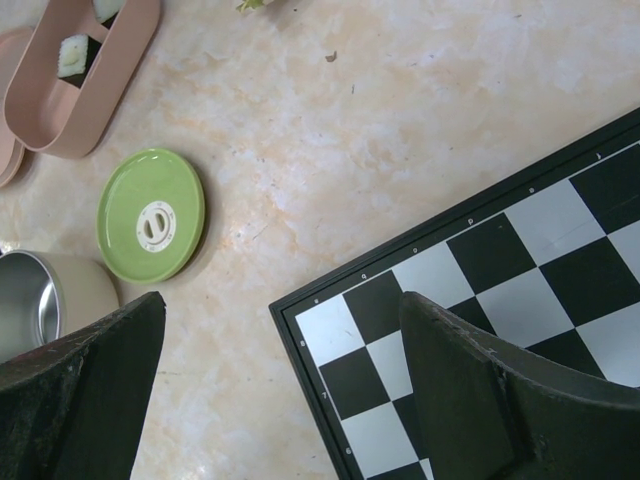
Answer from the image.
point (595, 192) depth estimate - 23 centimetres
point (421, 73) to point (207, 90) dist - 18 centimetres
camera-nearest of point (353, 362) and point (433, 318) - point (433, 318)
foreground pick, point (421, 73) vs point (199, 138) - point (421, 73)
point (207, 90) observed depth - 36 centimetres
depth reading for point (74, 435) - 8 centimetres
